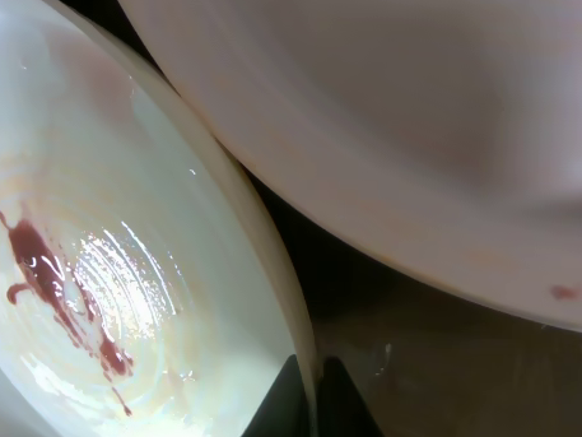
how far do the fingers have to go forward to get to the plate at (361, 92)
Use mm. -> 17
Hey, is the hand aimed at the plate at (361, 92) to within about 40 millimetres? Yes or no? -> no
